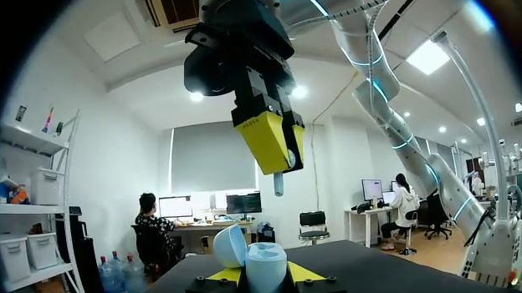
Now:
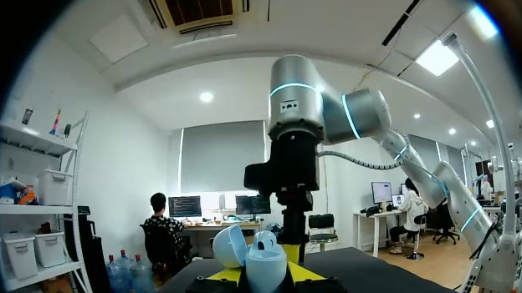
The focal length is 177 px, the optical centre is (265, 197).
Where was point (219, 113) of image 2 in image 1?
[209, 113]
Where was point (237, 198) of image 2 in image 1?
[228, 197]
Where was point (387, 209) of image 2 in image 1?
[378, 205]
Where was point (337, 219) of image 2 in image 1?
[328, 216]
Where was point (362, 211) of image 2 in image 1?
[353, 208]
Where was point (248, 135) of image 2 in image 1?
[237, 135]
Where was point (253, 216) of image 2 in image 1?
[244, 215]
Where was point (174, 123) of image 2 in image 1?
[164, 122]
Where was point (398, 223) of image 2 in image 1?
[389, 219]
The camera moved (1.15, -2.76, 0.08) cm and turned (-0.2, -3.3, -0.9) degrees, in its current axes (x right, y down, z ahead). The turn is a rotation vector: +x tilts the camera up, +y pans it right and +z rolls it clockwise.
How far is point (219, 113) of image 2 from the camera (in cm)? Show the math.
In image 1: (209, 113)
Lens distortion: too large to triangulate
Depth by eye ≈ 259.7 cm
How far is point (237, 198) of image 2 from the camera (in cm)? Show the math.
In image 1: (228, 197)
Lens distortion: small
Corrected for the turn = (228, 197) rotated by (0.2, 3.3, 0.9) degrees = (239, 196)
Disparity in x = 239 - 237 = 2 px, too small to triangulate
Depth by eye ≈ 272.8 cm
